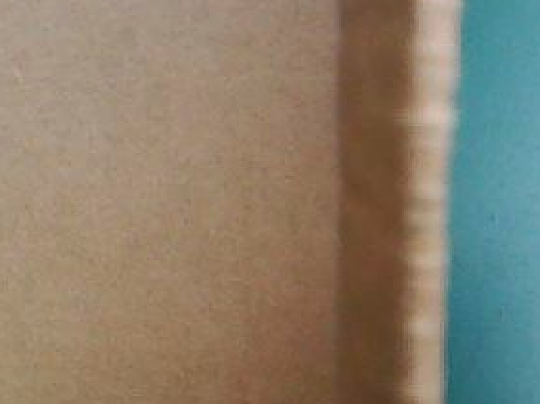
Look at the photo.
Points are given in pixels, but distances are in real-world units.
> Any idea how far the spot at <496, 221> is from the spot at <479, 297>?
It comes to 3.1cm.
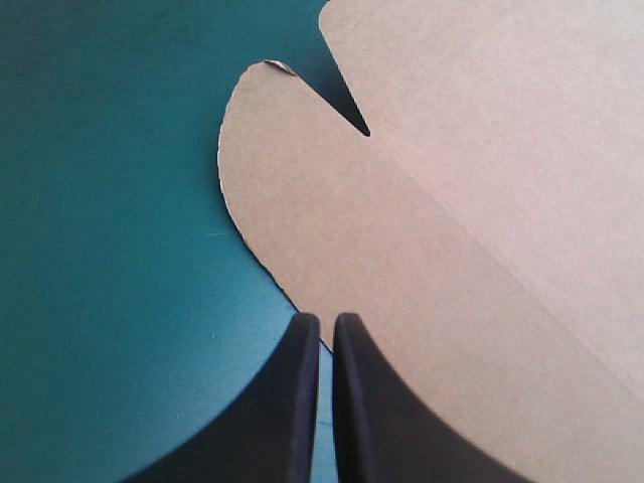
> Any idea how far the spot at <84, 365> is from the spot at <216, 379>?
It comes to 6.9cm.
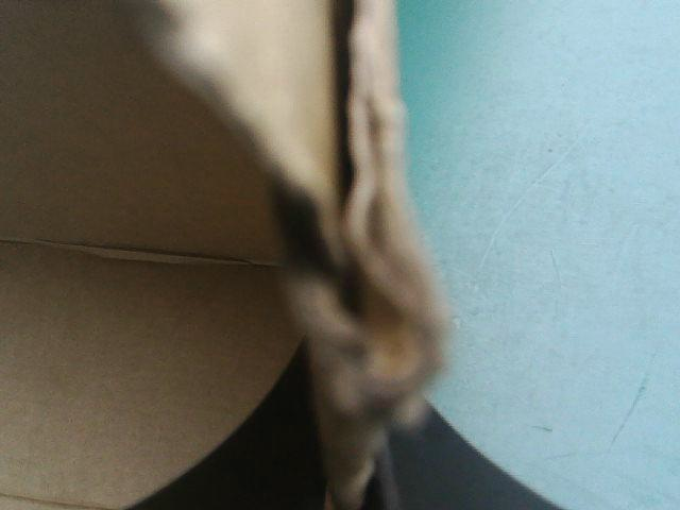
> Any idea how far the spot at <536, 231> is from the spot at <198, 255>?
It comes to 13.5cm.
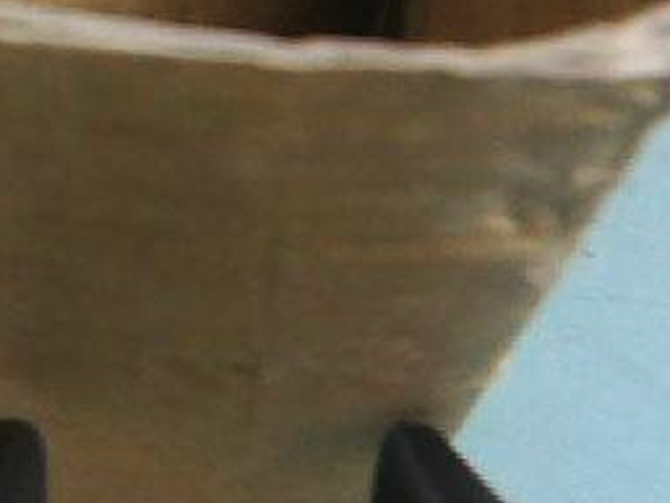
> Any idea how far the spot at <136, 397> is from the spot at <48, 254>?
It comes to 3.2cm.
